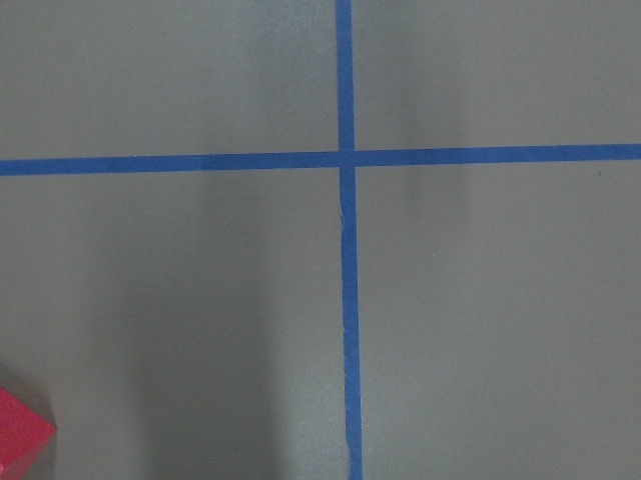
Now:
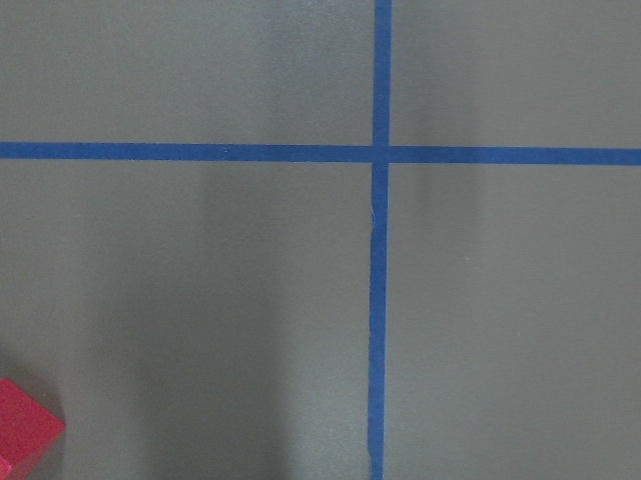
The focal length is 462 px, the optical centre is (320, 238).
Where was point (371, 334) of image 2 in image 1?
[345, 330]
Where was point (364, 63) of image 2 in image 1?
[327, 73]
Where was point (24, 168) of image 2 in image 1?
[9, 185]
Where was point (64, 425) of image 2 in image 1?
[55, 428]
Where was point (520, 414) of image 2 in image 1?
[490, 401]
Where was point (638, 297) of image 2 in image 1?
[598, 285]
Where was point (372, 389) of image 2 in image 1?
[348, 382]
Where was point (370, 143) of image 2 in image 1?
[336, 148]
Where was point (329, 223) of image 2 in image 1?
[300, 226]
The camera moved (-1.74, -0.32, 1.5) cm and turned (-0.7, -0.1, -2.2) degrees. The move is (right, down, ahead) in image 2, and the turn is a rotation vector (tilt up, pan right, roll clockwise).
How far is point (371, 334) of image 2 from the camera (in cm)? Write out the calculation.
Same point in image 1: (345, 330)
Lens distortion: small
Corrected for the turn = (345, 330) rotated by (0.7, 0.1, 2.2) degrees = (342, 325)
Disparity in x = 342 - 371 = -29 px
Pixels from centre = 342 - 320 = 22 px
Depth = (focal length × move right - pixels from centre × move ahead) / disparity = (462 × (-1.74) - 22 × 1.5) / (-29) = (-803.88 - 33) / (-29) = -836.88 / (-29) = 28.9 cm
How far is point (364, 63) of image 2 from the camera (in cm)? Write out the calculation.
Same point in image 1: (327, 73)
Lens distortion: small
Corrected for the turn = (327, 73) rotated by (0.7, 0.1, 2.2) degrees = (334, 67)
Disparity in x = 334 - 364 = -30 px
Pixels from centre = 334 - 320 = 14 px
Depth = (focal length × move right - pixels from centre × move ahead) / disparity = (462 × (-1.74) - 14 × 1.5) / (-30) = (-803.88 - 21) / (-30) = -824.88 / (-30) = 27.5 cm
